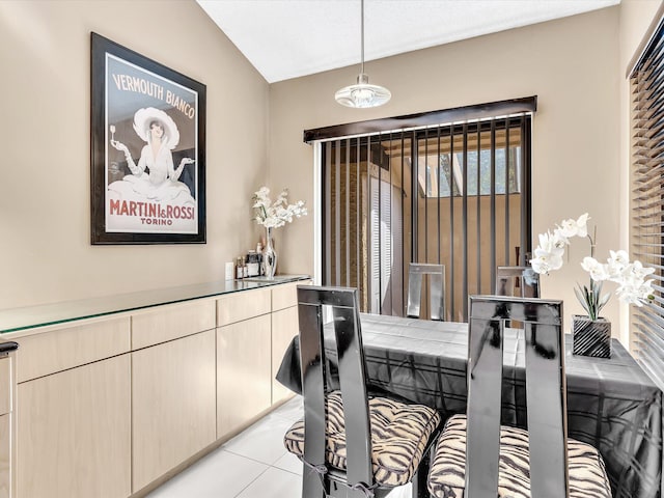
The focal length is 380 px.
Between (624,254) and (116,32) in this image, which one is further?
(116,32)

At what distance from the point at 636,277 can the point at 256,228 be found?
8.80ft

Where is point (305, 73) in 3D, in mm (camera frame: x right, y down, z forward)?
(-233, -1549, 3363)

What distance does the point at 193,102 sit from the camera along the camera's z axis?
8.91 feet

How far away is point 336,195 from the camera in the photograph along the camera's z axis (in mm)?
3365

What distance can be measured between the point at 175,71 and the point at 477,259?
2.48 m

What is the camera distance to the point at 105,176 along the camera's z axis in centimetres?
217

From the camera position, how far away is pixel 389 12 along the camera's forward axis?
2.59 m

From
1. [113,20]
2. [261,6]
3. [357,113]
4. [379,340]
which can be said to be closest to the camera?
[379,340]

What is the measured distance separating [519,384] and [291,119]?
113 inches

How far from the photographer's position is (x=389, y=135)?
311 centimetres

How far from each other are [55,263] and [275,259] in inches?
62.0

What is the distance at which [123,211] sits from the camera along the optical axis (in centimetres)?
227

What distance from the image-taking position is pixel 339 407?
1.64m

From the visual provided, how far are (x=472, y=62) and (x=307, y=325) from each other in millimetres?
2419

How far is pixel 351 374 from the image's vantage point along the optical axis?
1.34m

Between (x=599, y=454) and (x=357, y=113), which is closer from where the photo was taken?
(x=599, y=454)

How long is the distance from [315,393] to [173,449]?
3.70 feet

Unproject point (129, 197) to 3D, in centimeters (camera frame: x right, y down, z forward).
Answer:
(-122, -31, 229)

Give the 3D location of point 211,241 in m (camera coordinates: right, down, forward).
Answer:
(-0.92, -0.06, 2.91)

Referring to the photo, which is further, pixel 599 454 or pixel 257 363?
pixel 257 363

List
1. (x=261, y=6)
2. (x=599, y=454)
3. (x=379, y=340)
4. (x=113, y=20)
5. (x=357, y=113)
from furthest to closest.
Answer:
(x=357, y=113) > (x=261, y=6) > (x=113, y=20) > (x=379, y=340) > (x=599, y=454)

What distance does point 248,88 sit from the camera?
3291mm
